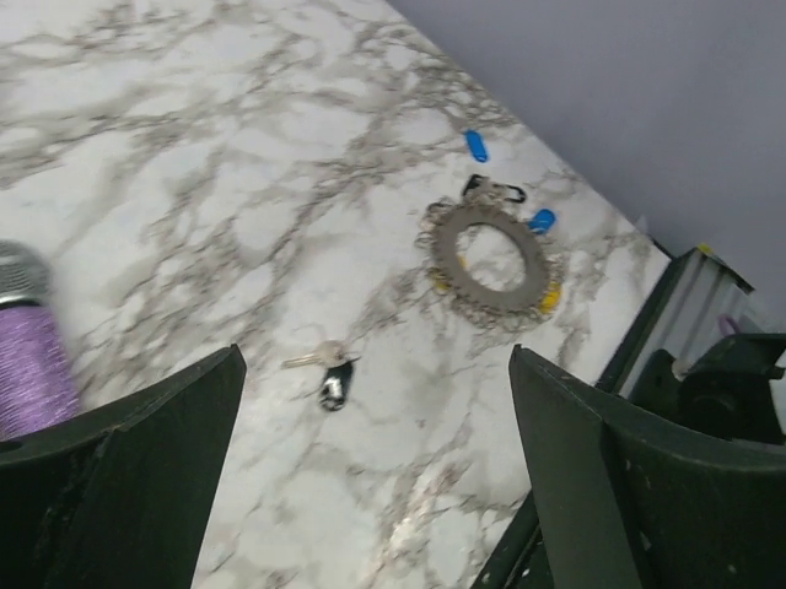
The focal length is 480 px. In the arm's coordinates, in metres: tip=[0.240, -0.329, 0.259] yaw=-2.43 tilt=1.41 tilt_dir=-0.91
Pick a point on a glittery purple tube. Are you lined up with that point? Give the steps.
Glittery purple tube: pixel (39, 398)
Going straight down, the gripper lands at: (278, 486)
Error right in the picture: about -0.154 m
Error up in the picture: about 0.036 m
Picture right, in the arm's axes = (cos(yaw), sin(yaw)) = (cos(-2.43), sin(-2.43)) = (-0.757, -0.653)
Picture up, in the arm's axes = (-sin(yaw), cos(yaw)) = (0.653, -0.757)
Move = error right * picture right + error up * picture up = -0.154 * (-0.757, -0.653) + 0.036 * (0.653, -0.757) = (0.140, 0.073) m
New position = tip + move = (0.240, -0.329) + (0.140, 0.073) = (0.380, -0.256) m
Length of the move = sqrt(0.140^2 + 0.073^2) = 0.158 m
Lined up (within 0.02 m)? 0.158 >= 0.02, so no
